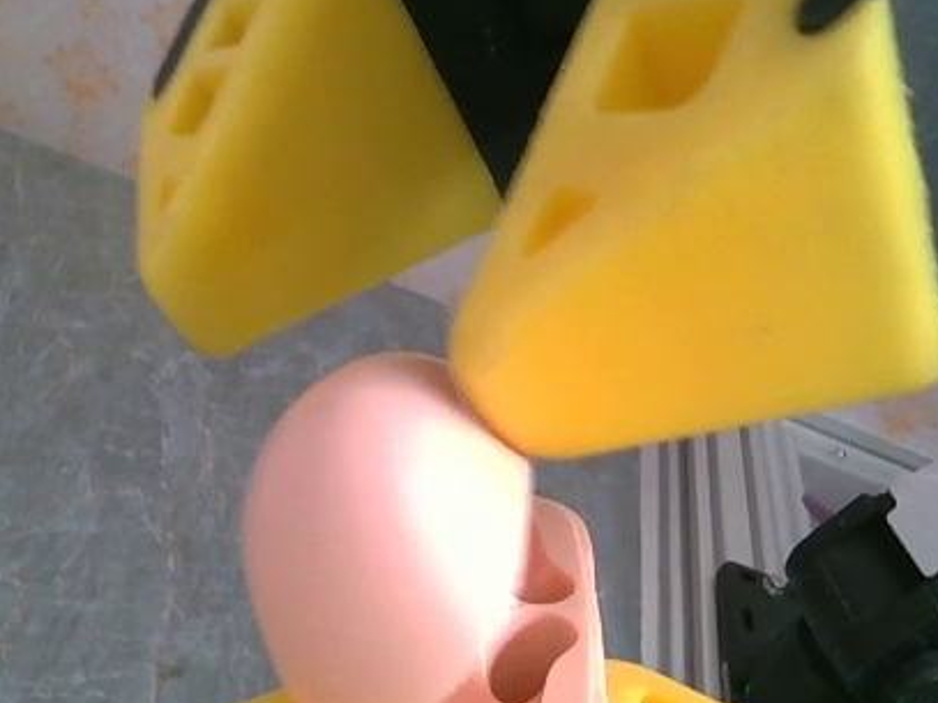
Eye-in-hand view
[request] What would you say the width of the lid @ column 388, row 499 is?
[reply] I'd estimate 1.0 in.
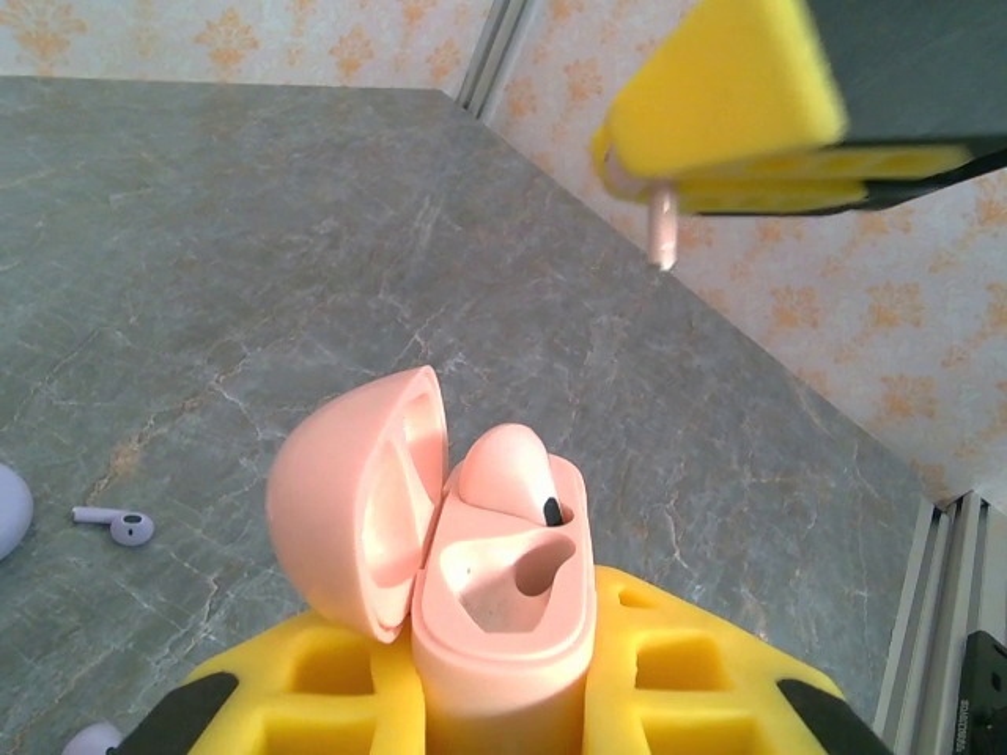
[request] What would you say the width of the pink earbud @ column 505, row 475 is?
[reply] I'd estimate 0.5 in.
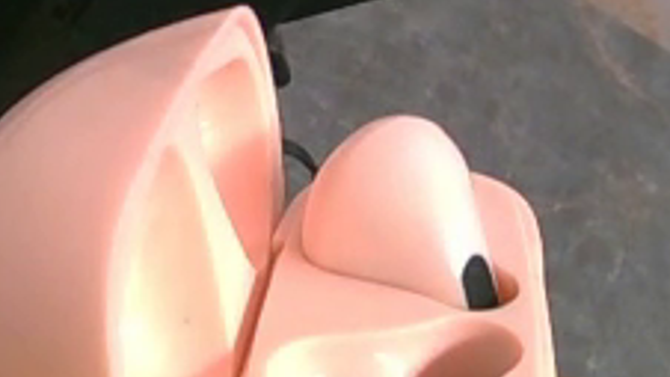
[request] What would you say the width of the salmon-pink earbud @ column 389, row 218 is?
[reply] I'd estimate 0.5 in.
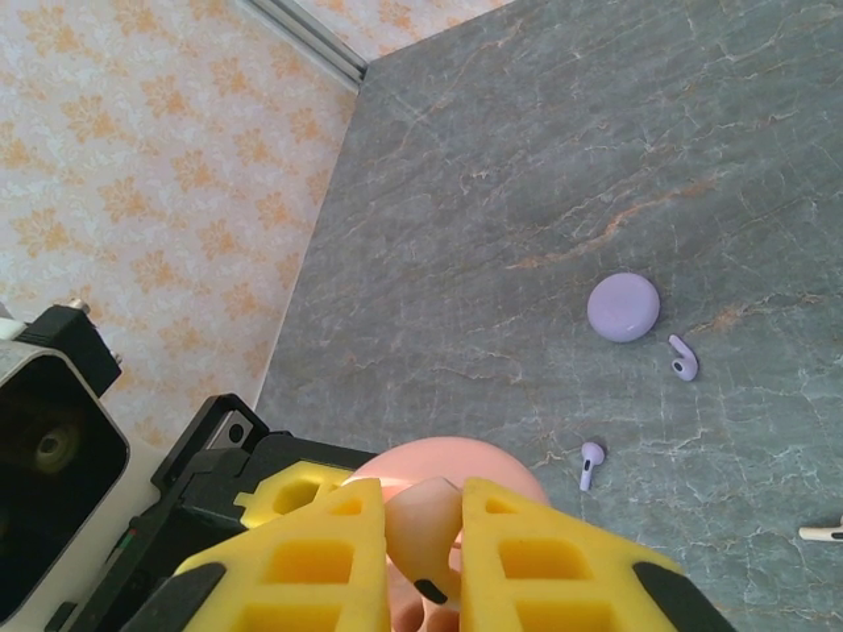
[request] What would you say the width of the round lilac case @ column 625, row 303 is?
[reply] I'd estimate 1.9 in.
